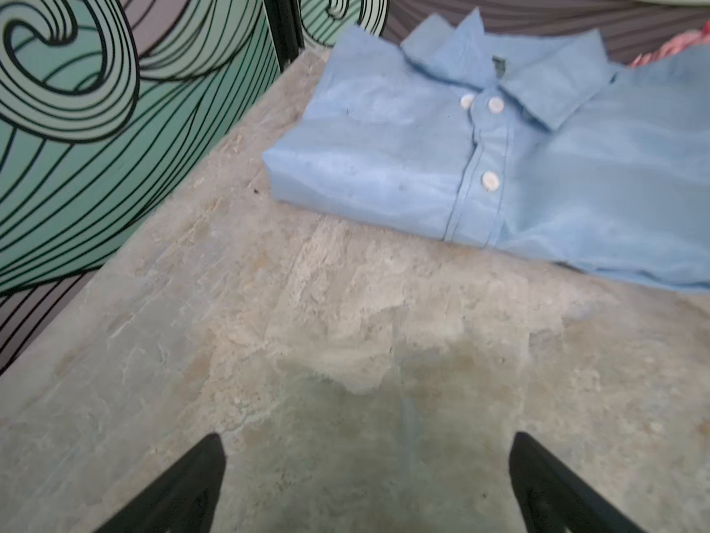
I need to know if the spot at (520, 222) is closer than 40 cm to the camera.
Yes.

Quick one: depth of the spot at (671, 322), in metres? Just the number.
0.158

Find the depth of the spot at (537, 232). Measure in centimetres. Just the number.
16.8

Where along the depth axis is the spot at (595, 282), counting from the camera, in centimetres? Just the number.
17.6

